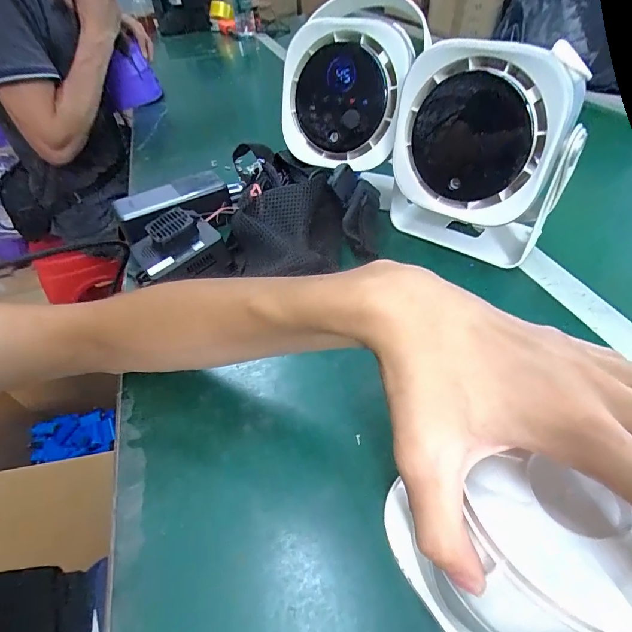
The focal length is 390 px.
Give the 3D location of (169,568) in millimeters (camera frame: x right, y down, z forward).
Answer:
(-85, 146, 228)

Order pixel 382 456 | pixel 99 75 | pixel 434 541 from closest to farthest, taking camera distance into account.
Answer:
pixel 434 541 < pixel 382 456 < pixel 99 75

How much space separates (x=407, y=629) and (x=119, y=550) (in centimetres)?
17.1

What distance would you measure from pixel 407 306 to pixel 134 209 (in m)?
0.379

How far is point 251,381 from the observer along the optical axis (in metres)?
0.326

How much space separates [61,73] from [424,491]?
776 mm

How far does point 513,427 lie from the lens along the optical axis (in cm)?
14.4

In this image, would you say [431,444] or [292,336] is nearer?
[431,444]

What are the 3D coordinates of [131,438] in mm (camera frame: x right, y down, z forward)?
(-137, 91, 292)

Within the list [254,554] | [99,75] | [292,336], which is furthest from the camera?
[99,75]

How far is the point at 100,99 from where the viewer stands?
76.9cm

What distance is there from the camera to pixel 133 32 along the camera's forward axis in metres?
0.653

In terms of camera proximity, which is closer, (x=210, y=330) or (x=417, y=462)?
(x=417, y=462)

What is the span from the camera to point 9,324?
246 mm

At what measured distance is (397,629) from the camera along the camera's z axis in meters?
0.205

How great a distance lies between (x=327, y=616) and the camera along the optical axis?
21.3 centimetres

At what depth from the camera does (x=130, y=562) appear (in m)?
0.231

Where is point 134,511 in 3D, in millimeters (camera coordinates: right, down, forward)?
(-117, 126, 253)

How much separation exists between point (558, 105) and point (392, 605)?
0.355 meters

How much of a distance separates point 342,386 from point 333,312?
143 millimetres

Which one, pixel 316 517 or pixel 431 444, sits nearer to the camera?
pixel 431 444

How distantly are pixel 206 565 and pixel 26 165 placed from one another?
2.863 feet

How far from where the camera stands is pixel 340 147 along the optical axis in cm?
45.3
